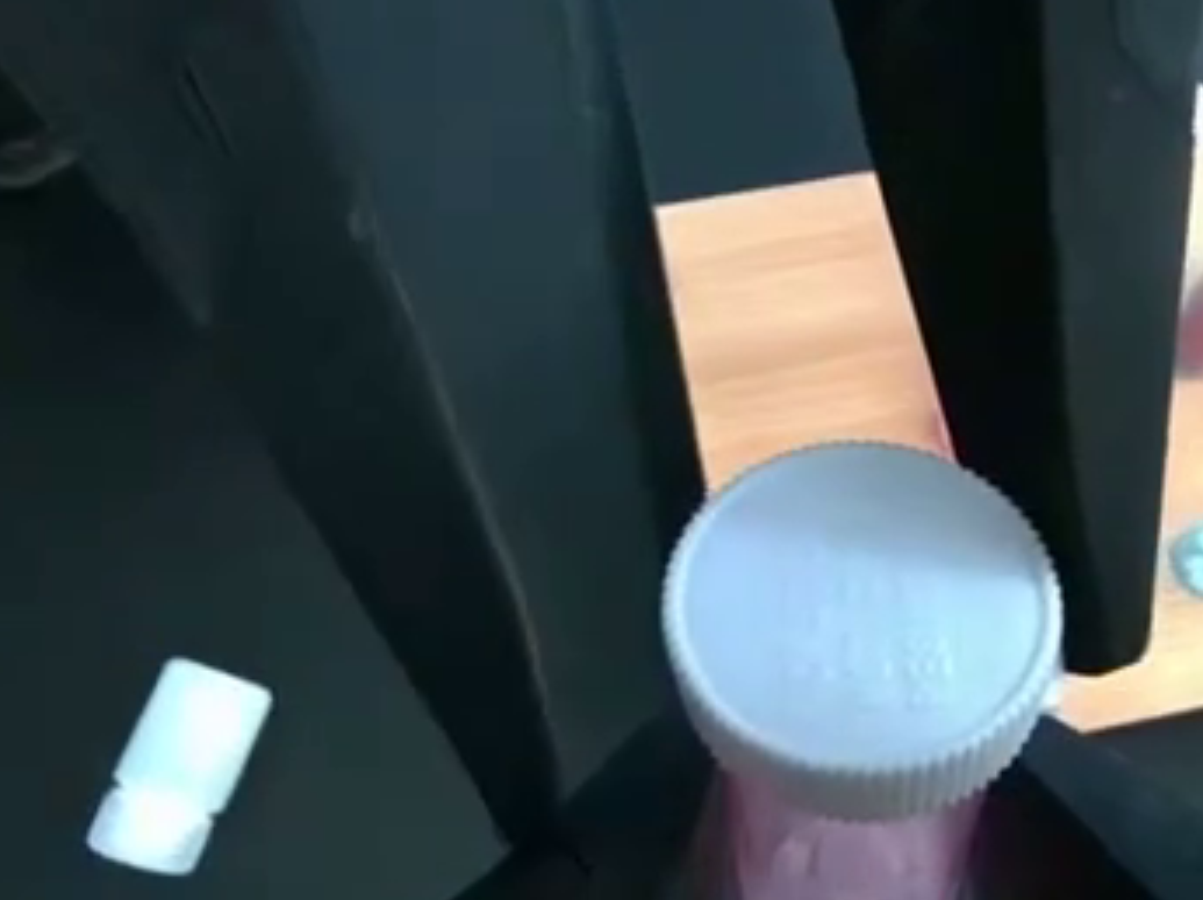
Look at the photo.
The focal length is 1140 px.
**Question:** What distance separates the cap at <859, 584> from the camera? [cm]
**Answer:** 7.5 centimeters

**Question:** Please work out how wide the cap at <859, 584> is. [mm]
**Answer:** 26 millimeters

